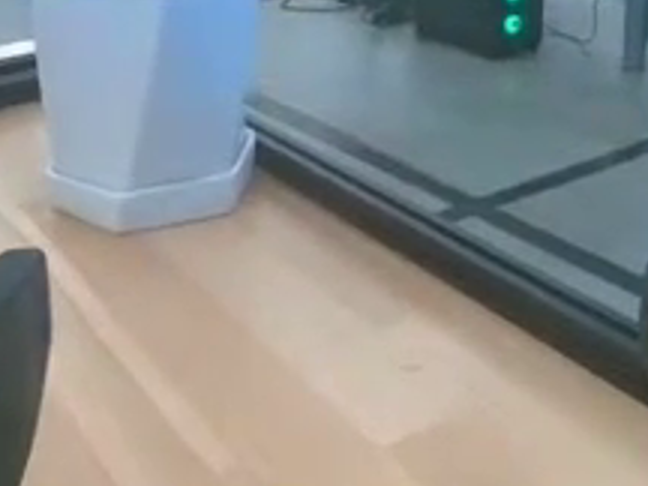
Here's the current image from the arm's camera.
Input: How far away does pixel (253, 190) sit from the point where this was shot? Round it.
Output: 0.6 m
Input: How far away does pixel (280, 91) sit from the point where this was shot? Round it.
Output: 3.2 m
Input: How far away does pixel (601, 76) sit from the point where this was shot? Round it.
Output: 3.2 m
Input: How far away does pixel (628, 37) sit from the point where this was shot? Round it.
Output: 3.1 m
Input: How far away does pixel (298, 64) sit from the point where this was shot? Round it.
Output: 3.5 m
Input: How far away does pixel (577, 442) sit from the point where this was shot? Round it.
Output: 0.4 m
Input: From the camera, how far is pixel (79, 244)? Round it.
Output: 0.5 m
